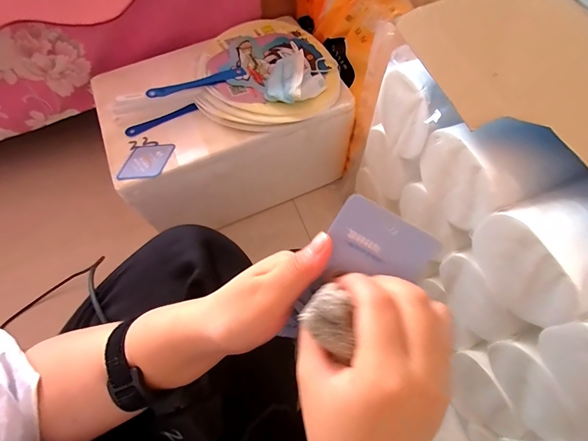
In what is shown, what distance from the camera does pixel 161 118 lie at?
0.48 m

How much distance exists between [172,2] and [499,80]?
483 mm

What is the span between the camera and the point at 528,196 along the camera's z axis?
0.832 ft

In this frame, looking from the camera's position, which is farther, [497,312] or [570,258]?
[497,312]

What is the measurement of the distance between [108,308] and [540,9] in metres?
0.48

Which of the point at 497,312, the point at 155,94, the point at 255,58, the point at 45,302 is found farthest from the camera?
the point at 45,302

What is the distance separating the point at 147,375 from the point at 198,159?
29.6 centimetres

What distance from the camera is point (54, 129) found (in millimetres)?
623

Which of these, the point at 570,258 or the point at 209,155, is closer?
the point at 570,258

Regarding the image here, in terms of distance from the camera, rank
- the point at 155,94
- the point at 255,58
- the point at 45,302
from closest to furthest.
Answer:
the point at 155,94
the point at 255,58
the point at 45,302

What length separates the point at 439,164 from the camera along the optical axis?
0.32 meters

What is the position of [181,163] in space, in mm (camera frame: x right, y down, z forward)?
(-157, -79, 448)

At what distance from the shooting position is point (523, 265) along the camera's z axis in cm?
25.6

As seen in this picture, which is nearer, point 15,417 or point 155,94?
point 15,417

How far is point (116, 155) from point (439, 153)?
0.42m

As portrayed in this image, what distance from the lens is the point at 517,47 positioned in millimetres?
262

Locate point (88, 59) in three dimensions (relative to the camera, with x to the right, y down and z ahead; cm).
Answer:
(-33.7, -26.5, 52.7)

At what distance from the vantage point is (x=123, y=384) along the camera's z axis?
0.757 feet

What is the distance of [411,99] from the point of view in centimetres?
31.9

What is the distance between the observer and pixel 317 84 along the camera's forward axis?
0.45m

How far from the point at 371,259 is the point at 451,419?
0.42m

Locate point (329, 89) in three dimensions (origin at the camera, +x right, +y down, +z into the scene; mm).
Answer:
(53, -193, 473)

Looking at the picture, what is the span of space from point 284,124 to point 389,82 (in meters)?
0.16
